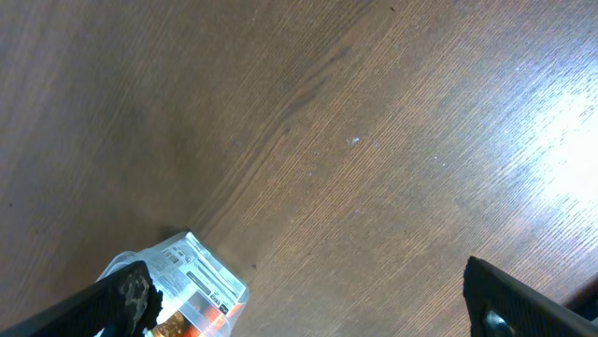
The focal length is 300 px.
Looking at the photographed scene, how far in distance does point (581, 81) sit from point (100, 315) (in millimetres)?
355

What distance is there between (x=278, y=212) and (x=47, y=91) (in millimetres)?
327

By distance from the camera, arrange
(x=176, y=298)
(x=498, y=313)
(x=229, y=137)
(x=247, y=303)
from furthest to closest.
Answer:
(x=247, y=303)
(x=229, y=137)
(x=176, y=298)
(x=498, y=313)

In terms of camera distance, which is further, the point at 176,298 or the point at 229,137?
the point at 229,137

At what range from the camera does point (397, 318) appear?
1.054 feet

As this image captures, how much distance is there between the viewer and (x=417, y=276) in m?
0.310

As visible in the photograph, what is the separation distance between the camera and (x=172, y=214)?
14.22 inches

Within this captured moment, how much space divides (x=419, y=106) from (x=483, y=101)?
5.5cm

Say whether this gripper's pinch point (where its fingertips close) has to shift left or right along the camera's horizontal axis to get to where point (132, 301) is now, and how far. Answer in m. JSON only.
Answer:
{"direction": "left", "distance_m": 0.043}

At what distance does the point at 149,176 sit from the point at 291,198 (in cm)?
17.5

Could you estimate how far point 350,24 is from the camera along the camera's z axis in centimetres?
28.5

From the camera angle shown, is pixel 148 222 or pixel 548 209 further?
pixel 148 222

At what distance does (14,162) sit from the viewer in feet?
1.322

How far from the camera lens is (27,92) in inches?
14.95

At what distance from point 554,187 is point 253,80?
0.985 ft

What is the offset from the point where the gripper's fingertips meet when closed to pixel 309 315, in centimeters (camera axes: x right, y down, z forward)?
(1.6, 13.3, 24.9)

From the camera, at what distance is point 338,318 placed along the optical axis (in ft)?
1.104

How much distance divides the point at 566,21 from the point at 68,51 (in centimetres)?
50.6

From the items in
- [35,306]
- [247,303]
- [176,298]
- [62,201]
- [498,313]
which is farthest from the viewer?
[35,306]

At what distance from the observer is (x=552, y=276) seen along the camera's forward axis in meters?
0.282

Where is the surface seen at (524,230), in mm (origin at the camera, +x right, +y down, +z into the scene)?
(214, 59, 281)

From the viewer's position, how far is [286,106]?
1.019ft

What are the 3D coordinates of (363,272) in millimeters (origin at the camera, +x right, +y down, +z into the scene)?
(71, 112, 322)

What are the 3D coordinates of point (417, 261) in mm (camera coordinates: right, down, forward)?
(123, 96, 307)

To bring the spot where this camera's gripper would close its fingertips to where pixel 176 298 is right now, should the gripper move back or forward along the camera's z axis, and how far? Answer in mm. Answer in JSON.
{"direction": "forward", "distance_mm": 176}

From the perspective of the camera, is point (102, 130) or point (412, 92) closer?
point (412, 92)

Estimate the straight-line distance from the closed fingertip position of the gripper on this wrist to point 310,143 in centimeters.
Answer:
22.5
